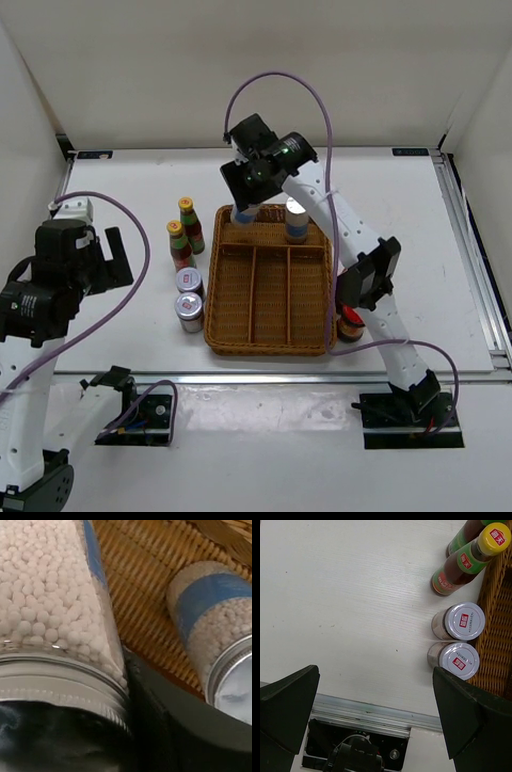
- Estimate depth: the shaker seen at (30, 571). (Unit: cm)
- Looks like 11.9 centimeters.
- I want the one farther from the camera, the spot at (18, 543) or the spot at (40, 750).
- The farther one is the spot at (18, 543).
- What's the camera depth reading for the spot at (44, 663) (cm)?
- The depth is 9.0 centimeters.
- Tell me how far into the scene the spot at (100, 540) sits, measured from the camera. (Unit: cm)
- Approximately 31.2 centimeters.
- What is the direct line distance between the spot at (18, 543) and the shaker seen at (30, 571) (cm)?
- That's roughly 1.9 centimeters.
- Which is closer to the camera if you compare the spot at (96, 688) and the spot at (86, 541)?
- The spot at (96, 688).
